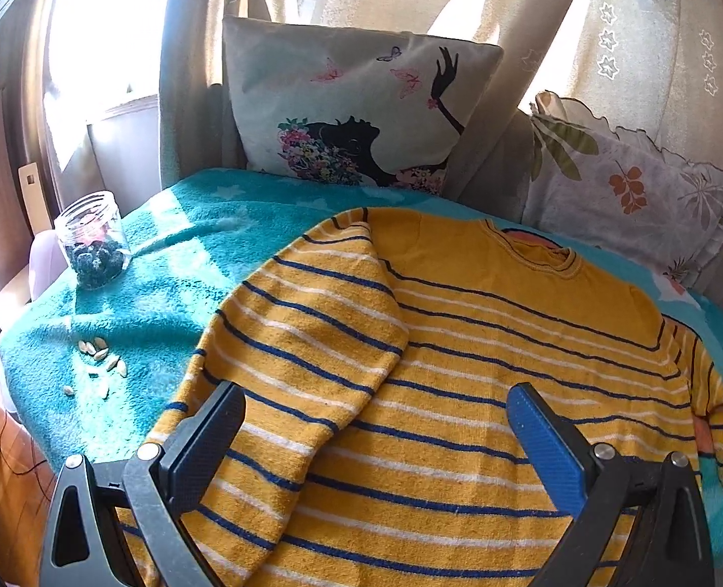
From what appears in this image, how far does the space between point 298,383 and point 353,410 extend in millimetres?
41

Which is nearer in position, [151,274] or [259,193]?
[151,274]

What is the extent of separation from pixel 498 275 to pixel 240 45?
1.443 feet

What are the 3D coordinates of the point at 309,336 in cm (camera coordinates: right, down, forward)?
(-3.7, 3.0, 21.7)

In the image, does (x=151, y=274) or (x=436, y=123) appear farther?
(x=436, y=123)

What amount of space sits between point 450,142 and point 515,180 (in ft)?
0.47

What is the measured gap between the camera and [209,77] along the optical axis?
444 millimetres

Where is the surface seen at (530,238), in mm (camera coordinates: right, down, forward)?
(248, -81, 405)

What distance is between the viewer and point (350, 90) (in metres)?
0.32

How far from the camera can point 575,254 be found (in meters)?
0.35

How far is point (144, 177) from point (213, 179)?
45.3 cm

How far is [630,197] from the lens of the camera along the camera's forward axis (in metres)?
0.33

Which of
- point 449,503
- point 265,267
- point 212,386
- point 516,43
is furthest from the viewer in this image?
point 516,43

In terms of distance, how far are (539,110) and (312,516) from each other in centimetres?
50.5

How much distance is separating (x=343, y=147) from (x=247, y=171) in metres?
0.21

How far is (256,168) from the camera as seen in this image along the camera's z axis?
0.49m

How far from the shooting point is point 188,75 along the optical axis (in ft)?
1.29

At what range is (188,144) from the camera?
1.535ft

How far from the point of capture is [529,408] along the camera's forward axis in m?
0.09

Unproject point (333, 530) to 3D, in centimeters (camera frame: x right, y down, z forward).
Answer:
(-1.6, 12.6, 13.0)

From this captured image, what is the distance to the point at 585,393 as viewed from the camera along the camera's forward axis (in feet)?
0.67

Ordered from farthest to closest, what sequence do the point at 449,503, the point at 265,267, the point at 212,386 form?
the point at 265,267
the point at 212,386
the point at 449,503

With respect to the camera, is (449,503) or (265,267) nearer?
(449,503)
